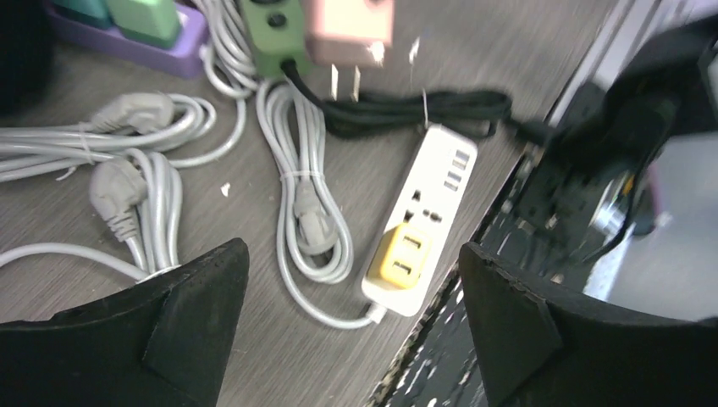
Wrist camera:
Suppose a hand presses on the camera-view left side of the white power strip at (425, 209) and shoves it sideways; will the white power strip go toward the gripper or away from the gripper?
away from the gripper
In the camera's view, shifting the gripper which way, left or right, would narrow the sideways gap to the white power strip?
right
